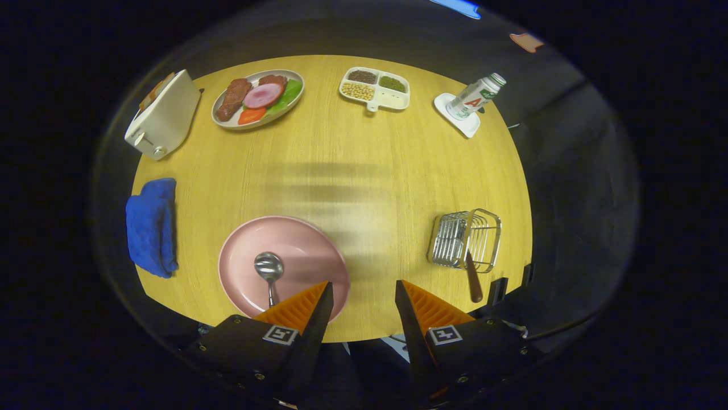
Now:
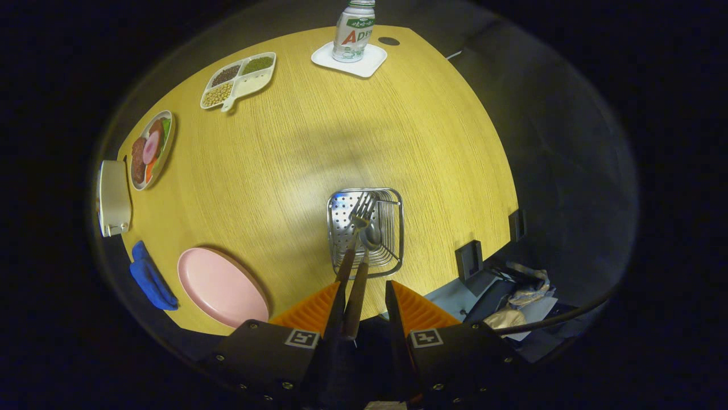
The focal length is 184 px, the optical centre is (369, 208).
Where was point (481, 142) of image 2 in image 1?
[519, 207]
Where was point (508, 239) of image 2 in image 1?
[520, 284]
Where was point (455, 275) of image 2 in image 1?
[485, 301]
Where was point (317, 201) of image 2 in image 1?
[426, 218]
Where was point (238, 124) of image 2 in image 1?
[375, 128]
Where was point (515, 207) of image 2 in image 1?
[529, 261]
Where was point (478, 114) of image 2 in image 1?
[521, 186]
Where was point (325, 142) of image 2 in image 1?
[440, 176]
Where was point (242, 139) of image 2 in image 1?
[376, 143]
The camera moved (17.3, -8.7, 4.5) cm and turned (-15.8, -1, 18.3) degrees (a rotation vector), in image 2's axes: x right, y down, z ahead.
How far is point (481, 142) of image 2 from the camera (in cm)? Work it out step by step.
In image 1: (519, 207)
Lens distortion: too large to triangulate
Depth by eye ~ 32.7 cm
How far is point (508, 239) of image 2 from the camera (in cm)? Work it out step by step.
In image 1: (520, 284)
Lens distortion: too large to triangulate
Depth by eye ~ 36.1 cm
